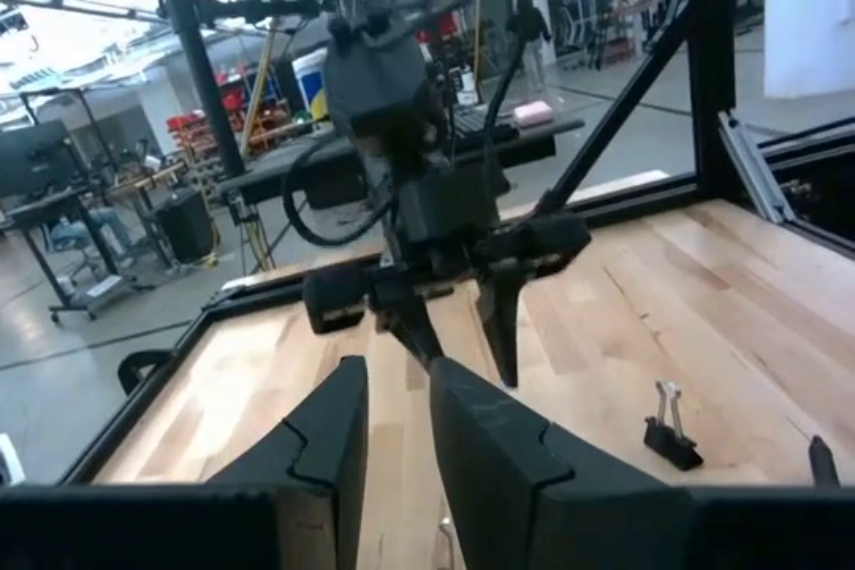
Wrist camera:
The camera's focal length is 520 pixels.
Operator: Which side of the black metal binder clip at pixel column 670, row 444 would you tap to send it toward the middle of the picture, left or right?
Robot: right
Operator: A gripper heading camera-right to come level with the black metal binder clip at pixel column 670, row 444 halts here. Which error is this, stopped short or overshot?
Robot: stopped short
